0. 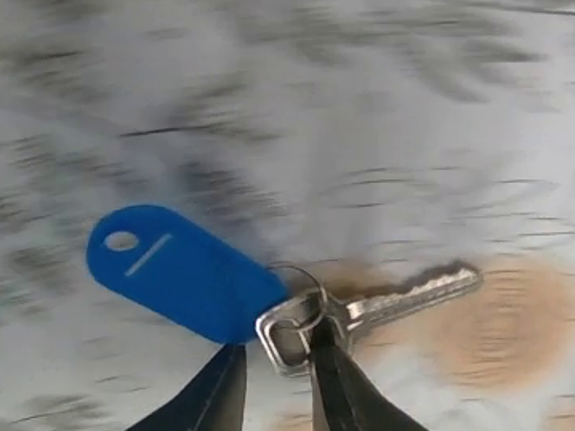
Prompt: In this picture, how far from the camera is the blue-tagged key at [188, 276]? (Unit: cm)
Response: I'd say 13.5 cm.

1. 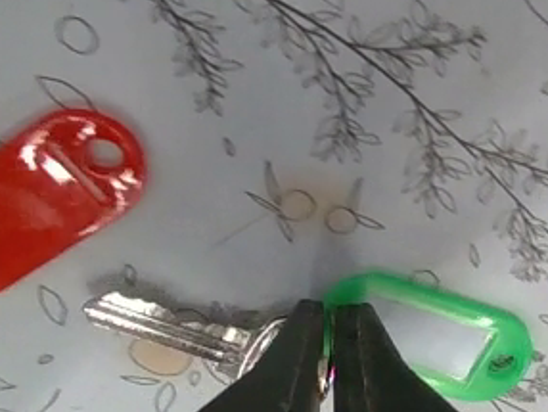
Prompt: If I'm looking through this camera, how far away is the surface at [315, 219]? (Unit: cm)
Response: Around 14.1 cm.

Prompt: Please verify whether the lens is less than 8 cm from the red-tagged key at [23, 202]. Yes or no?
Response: No

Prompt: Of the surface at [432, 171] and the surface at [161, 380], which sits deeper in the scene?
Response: The surface at [161, 380] is further away.

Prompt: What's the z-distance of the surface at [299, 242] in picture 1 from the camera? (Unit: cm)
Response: Approximately 14.4 cm.

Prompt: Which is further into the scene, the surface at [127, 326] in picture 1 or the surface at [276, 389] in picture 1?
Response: The surface at [127, 326] in picture 1.

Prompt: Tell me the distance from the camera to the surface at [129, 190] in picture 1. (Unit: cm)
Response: Somewhere near 13.6 cm.

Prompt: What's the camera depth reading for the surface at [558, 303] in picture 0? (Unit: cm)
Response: Maybe 15.1 cm.

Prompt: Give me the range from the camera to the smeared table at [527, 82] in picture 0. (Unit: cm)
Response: That's 12.9 cm.

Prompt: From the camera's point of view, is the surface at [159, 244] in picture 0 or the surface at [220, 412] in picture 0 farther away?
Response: That's the surface at [159, 244] in picture 0.

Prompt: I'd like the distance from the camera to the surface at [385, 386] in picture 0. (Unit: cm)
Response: Its depth is about 15.6 cm.

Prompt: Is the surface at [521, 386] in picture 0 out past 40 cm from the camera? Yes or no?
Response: No

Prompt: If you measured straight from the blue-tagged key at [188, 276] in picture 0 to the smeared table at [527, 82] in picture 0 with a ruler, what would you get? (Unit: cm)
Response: That's roughly 8.1 cm.

